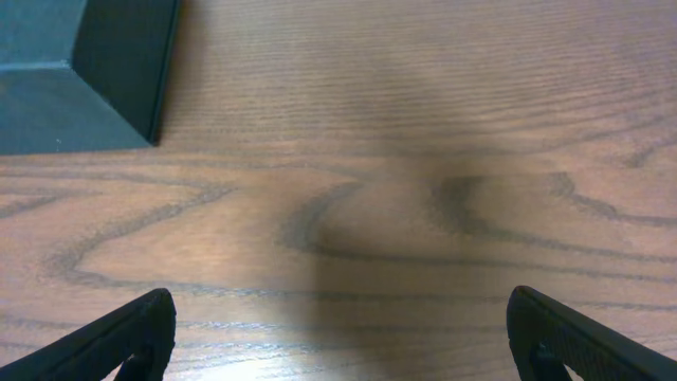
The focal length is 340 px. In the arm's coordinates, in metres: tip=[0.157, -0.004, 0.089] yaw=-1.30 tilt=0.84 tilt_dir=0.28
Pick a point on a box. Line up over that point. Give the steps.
Box: pixel (86, 48)
Spot straight below the gripper: (338, 326)
Gap right in the image ≈ -0.124 m
Gap up in the image ≈ 0.125 m
Image right, in the arm's axes = (cos(yaw), sin(yaw)) = (cos(-1.30), sin(-1.30)) = (0.267, -0.964)
Image up, in the arm's axes = (-sin(yaw), cos(yaw)) = (0.964, 0.267)
Move = gap right × image right + gap up × image up = -0.124 × (0.267, -0.964) + 0.125 × (0.964, 0.267) = (0.087, 0.153) m
New position = tip + move = (0.157, -0.004) + (0.087, 0.153) = (0.244, 0.149) m
Length of the move = √(0.087² + 0.153²) = 0.176 m
Lined up already (within 0.02 m)? 0.176 ≥ 0.02, so no
